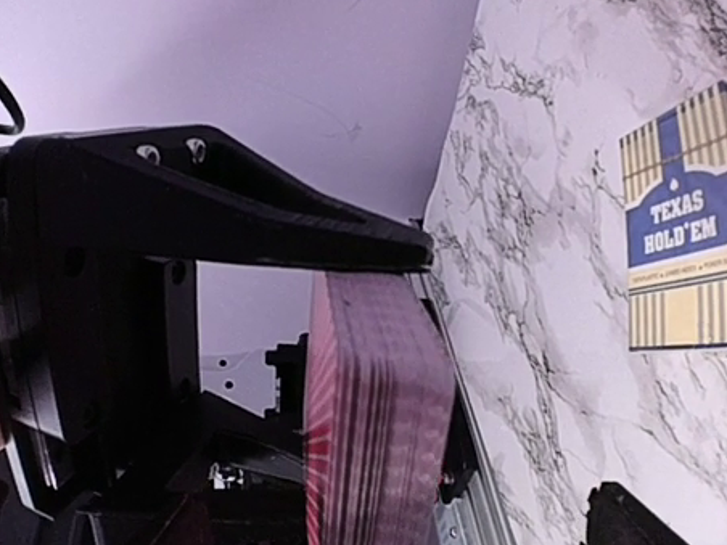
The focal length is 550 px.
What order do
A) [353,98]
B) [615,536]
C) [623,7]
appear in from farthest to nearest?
[353,98] > [623,7] > [615,536]

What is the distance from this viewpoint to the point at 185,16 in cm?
46.5

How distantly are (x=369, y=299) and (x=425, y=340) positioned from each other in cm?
1.7

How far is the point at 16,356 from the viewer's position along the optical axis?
0.359ft

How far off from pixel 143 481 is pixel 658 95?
24.5 centimetres

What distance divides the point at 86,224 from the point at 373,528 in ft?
0.251

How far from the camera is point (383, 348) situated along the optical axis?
77mm

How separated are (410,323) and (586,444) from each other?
0.215m

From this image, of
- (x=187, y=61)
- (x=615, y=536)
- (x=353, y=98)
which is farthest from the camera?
(x=353, y=98)

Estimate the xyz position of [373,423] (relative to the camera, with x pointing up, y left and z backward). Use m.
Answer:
(-0.020, -0.001, -0.073)

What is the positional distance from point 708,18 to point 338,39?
0.379m

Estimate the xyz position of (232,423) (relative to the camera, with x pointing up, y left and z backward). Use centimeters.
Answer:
(-4.7, 4.1, -16.5)

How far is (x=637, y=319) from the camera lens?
19.7 cm

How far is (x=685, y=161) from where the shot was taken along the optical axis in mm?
172

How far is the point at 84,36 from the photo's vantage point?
460 mm

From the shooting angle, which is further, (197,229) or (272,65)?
(272,65)

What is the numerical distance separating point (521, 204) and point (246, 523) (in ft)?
0.927

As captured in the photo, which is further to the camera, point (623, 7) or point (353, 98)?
point (353, 98)

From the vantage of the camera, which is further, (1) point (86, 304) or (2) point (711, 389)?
(2) point (711, 389)

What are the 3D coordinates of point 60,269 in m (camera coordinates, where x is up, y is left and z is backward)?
(0.000, 0.065, -0.107)

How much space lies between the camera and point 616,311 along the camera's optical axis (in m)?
0.242

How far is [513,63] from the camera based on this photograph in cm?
37.0

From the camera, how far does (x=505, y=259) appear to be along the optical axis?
37.1 centimetres
